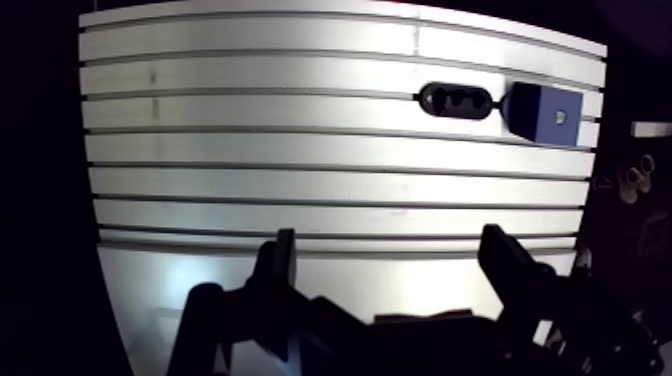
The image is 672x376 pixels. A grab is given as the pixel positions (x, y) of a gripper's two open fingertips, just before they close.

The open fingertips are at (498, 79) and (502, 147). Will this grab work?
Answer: No

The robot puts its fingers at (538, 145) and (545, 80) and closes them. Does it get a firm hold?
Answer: Yes

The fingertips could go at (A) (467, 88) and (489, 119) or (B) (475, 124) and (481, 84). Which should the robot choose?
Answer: B

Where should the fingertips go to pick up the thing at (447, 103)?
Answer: [[441, 126], [469, 76]]

